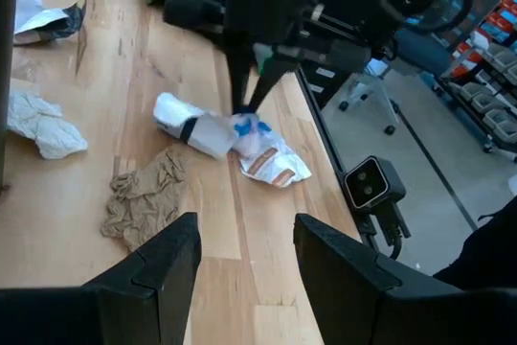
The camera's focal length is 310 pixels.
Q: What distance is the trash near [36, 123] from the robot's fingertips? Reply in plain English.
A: I estimate 18.9 cm.
